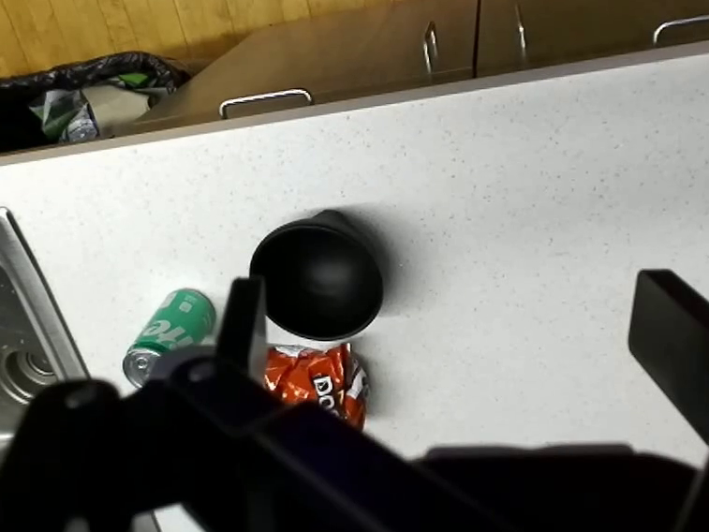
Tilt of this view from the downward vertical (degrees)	33°
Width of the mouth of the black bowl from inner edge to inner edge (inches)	4.3 inches
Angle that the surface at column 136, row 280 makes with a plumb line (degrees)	90°
